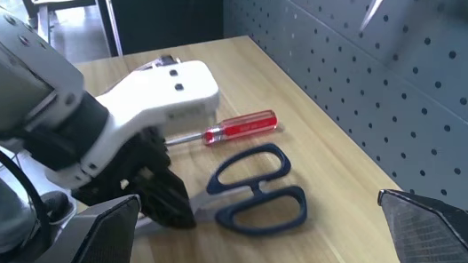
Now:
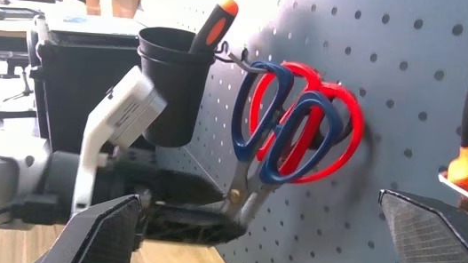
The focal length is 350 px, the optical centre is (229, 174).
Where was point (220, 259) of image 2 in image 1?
[313, 103]
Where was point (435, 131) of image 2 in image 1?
out of view
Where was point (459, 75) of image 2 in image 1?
out of view
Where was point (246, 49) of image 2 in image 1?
out of view
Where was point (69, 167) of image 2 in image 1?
moved
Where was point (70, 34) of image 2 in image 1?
out of view
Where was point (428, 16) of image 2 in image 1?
out of view
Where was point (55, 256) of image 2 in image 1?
on the gripper
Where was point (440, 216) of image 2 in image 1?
on the gripper
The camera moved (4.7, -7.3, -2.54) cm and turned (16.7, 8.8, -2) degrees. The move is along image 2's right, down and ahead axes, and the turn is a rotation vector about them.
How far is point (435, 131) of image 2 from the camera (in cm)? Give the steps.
Match in image 1: out of view, so can't triangulate
Estimated depth ≈ 19.6 cm
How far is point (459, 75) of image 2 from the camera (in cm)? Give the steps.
Match in image 1: out of view, so can't triangulate
Estimated depth ≈ 18.1 cm
